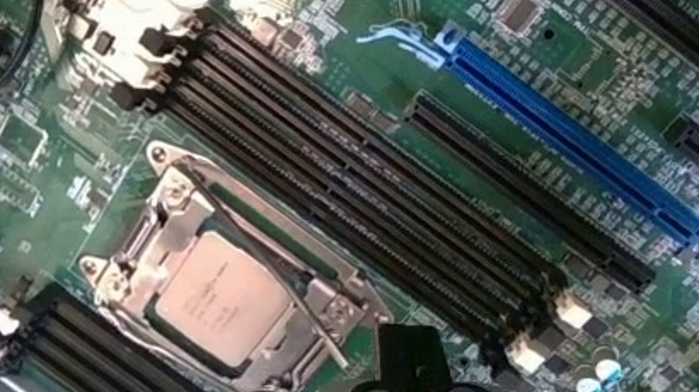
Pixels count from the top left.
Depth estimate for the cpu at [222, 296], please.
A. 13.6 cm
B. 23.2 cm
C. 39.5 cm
B.
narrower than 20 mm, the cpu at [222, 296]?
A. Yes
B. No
B.
